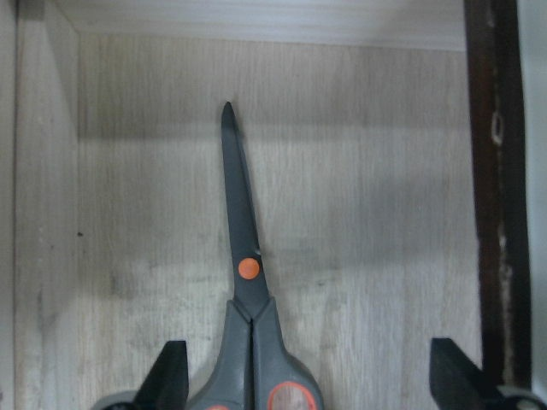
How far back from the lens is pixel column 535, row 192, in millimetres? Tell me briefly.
Its depth is about 118 mm.
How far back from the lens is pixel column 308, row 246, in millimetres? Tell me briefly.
Its depth is about 199 mm.
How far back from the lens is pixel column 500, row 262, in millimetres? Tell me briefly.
Its depth is about 121 mm.
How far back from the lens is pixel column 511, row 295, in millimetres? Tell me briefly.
Its depth is about 120 mm.
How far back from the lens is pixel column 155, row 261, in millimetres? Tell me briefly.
Its depth is about 189 mm.
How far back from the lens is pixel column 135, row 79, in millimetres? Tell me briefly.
Its depth is about 190 mm.
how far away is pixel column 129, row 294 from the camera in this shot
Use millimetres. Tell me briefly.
187 mm or so.
